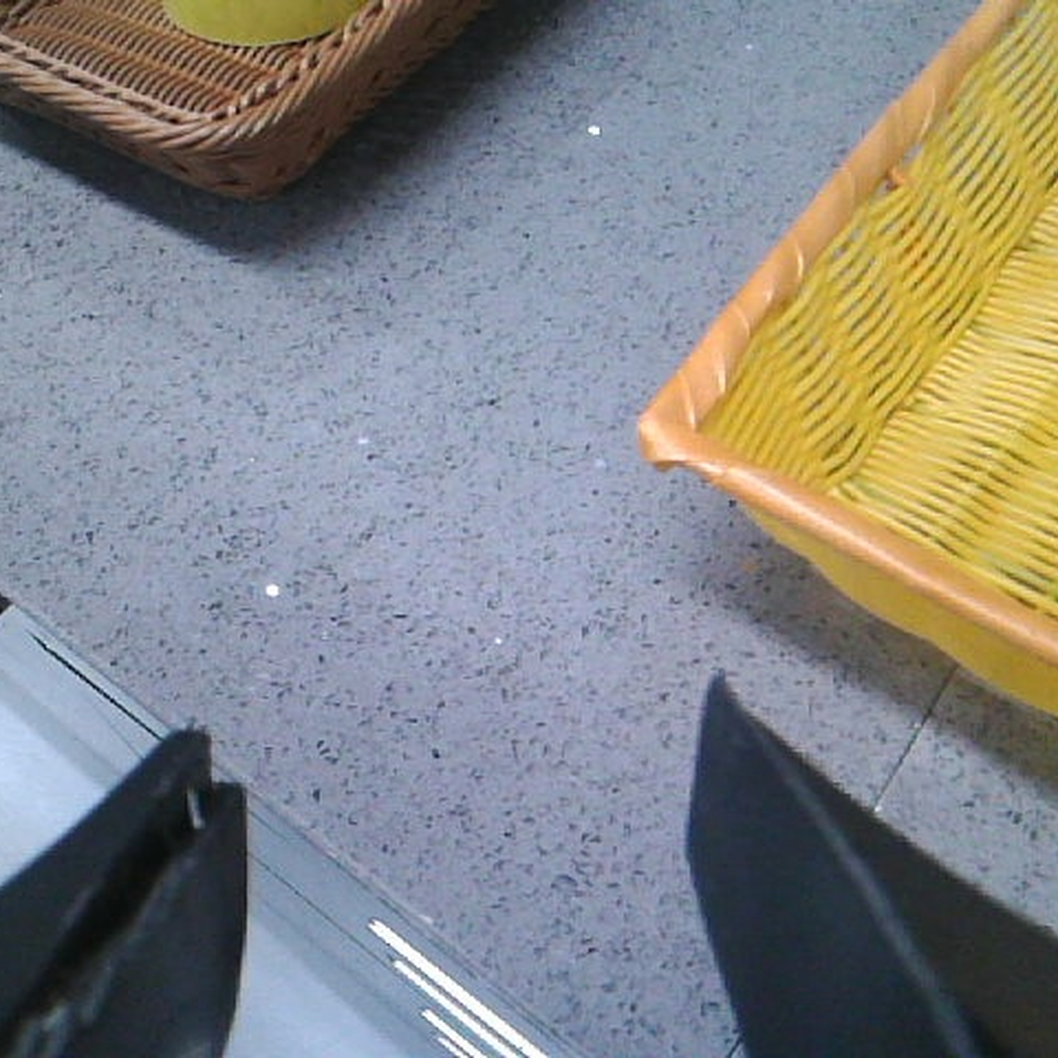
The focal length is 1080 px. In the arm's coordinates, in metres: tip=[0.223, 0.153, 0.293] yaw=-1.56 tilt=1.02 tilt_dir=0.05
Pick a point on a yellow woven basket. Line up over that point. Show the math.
Yellow woven basket: pixel (918, 395)
Going straight down, the gripper lands: below the image
Gap right in the image ≈ 0.136 m
Gap up in the image ≈ 0.189 m
Image right, in the arm's axes = (cos(yaw), sin(yaw)) = (cos(-1.56), sin(-1.56)) = (0.011, -1.000)
Image up, in the arm's axes = (-sin(yaw), cos(yaw)) = (1.000, 0.011)
Move = gap right · image right + gap up · image up = 0.136 · (0.011, -1.000) + 0.189 · (1.000, 0.011) = (0.190, -0.134) m
Target = tip + move = (0.223, 0.153) + (0.190, -0.134) = (0.413, 0.019) m
Distance to move = √(0.190² + (-0.134)²) = 0.232 m
Lined up already (within 0.02 m)? 0.232 ≥ 0.02, so no
